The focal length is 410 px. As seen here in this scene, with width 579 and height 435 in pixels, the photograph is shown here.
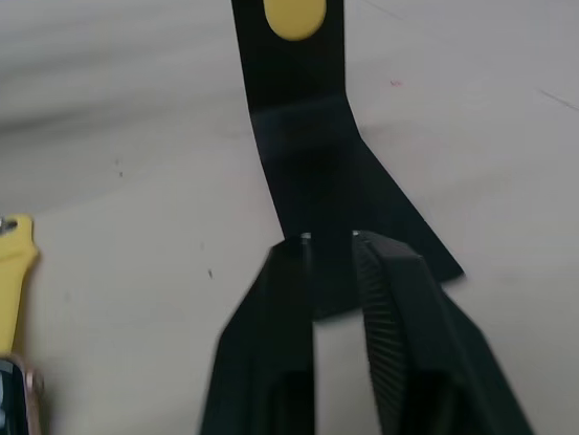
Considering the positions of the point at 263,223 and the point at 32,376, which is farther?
the point at 263,223

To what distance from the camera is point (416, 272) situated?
0.074m

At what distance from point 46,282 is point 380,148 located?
157mm

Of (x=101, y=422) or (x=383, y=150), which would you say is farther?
(x=383, y=150)

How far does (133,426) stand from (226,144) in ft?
0.461

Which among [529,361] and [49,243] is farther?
[49,243]

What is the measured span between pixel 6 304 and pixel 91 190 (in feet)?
0.228

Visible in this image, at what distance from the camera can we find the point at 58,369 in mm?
130

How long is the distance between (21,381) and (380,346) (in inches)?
4.00

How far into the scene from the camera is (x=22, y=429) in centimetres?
10.6

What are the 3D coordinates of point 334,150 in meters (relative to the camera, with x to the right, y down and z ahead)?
(0.022, -0.032, 0.197)

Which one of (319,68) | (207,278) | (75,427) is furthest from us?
(319,68)

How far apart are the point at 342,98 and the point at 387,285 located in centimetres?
15.0

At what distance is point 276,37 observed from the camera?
174mm

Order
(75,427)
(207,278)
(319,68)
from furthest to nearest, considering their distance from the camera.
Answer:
(319,68) → (207,278) → (75,427)

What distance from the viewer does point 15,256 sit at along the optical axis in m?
0.162

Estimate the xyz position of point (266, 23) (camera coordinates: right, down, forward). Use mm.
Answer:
(-9, -80, 168)

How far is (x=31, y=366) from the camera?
0.433 feet

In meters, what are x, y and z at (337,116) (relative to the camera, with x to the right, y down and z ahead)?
(0.024, -0.050, 0.204)

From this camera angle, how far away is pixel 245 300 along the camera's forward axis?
7.8cm

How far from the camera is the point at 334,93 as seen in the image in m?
0.201

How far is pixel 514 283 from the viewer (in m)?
0.137

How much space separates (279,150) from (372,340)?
13.2 cm
